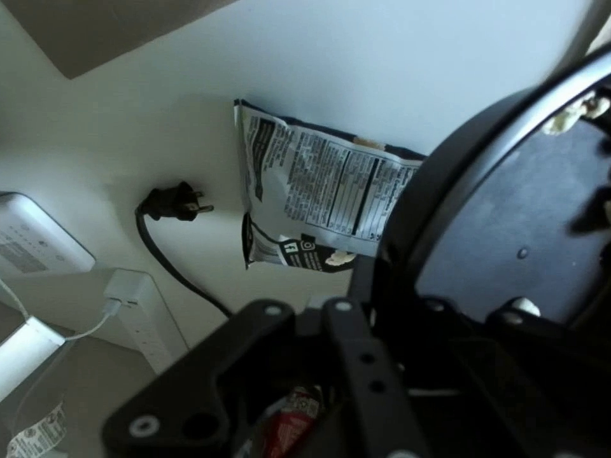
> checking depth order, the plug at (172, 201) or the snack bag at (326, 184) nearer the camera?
The snack bag.
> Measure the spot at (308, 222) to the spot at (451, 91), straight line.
11.2 centimetres.
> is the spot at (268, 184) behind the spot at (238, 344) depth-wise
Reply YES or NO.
YES.
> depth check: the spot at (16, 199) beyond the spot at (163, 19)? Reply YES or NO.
YES.
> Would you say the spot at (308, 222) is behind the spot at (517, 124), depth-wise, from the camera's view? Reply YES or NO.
YES.
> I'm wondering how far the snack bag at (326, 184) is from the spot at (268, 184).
3.8 centimetres.
